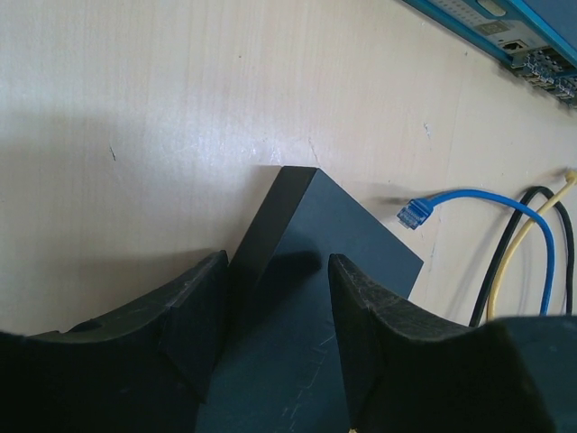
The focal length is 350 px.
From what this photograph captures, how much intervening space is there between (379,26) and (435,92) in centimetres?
6.4

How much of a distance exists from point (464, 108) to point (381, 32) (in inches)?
3.83

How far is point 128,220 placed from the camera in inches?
5.03

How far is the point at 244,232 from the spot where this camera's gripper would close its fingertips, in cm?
2.0

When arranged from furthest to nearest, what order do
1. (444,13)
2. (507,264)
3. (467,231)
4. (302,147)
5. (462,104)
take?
(507,264) > (467,231) > (462,104) > (444,13) > (302,147)

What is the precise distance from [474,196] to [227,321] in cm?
21.4

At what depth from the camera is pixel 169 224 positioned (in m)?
0.14

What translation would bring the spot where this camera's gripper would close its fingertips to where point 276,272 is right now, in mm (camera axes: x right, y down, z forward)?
(0, 5, -6)

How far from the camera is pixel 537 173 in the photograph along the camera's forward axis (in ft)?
1.13

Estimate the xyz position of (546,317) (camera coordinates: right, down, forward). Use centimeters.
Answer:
(2.5, 0.9, 3.4)

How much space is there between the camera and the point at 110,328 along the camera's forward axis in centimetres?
7.2

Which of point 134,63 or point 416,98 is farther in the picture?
point 416,98

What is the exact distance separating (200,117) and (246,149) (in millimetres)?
24

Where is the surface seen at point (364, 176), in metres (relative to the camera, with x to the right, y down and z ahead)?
(0.041, -0.025, 0.198)

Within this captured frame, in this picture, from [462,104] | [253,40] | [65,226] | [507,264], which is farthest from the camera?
[507,264]

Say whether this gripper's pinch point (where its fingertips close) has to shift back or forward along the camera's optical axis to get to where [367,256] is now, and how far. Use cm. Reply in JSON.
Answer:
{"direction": "forward", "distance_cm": 2.6}

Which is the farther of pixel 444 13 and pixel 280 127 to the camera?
pixel 444 13

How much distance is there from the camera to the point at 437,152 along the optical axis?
0.24 m

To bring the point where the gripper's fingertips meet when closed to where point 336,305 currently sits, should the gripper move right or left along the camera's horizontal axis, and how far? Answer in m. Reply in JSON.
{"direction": "right", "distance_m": 0.021}

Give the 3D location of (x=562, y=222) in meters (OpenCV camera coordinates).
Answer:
(0.316, 0.001, 0.407)

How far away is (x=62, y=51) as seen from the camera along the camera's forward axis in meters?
0.11

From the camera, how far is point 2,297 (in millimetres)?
109

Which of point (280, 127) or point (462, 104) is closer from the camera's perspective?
point (280, 127)

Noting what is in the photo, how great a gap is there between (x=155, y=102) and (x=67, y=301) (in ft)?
0.25

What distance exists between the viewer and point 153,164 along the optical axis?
0.13m

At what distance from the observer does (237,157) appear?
15.0cm

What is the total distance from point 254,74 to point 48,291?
4.43 inches
